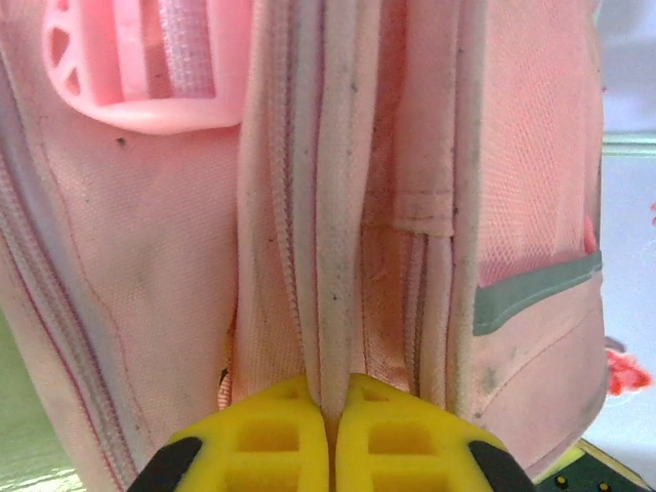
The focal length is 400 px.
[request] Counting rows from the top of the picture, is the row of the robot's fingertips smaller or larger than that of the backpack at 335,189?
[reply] Larger
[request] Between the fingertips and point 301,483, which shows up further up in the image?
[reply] The fingertips
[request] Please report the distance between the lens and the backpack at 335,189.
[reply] Around 7.0 centimetres
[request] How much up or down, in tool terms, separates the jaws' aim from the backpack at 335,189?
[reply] 4.7 centimetres up
